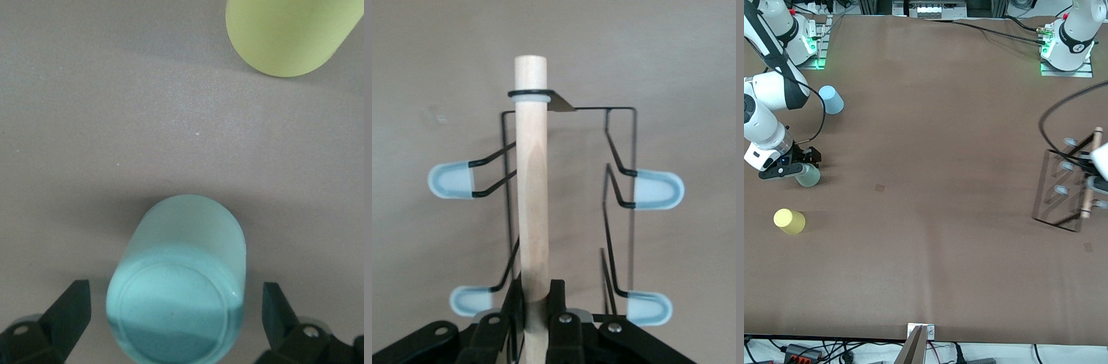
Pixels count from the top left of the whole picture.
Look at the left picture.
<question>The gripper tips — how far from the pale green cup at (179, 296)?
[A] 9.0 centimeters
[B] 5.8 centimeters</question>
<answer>[B]</answer>
